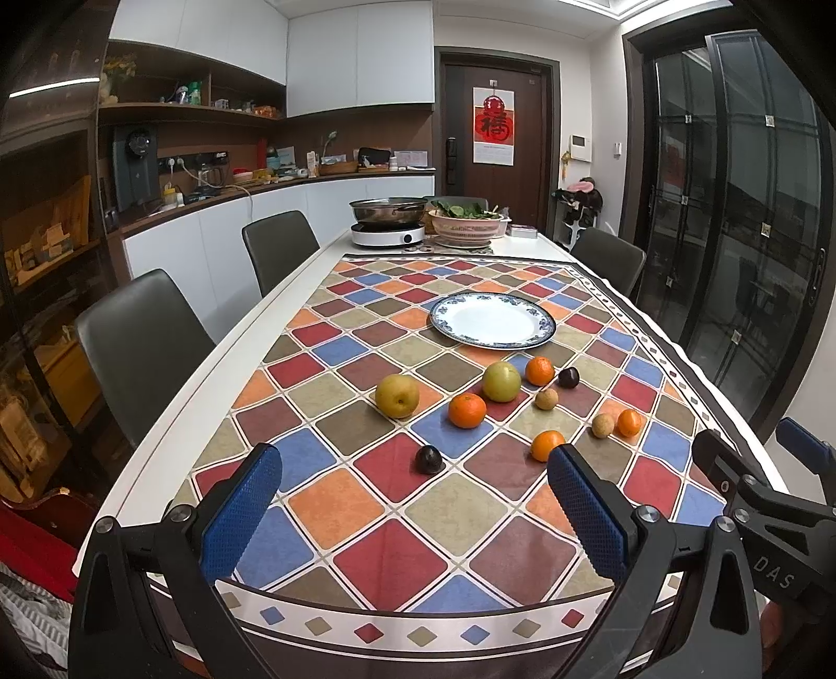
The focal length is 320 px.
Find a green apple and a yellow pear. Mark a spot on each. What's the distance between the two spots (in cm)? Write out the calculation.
Green apple: pixel (501, 382), depth ≈ 35.7 cm
Yellow pear: pixel (398, 395), depth ≈ 33.4 cm
Difference across the image ≈ 11.6 cm
Depth difference = 35.7 - 33.4 = 2.3 cm
Total distance = √(difference across the image² + depth difference²) = √(11.6² + 2.3²) = 11.8 cm
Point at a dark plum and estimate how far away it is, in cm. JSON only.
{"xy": [429, 460], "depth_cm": 28.3}
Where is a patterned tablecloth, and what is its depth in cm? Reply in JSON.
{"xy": [444, 522], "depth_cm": 24.5}
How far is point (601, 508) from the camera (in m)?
0.070
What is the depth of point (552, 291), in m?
0.680
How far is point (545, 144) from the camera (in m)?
2.013
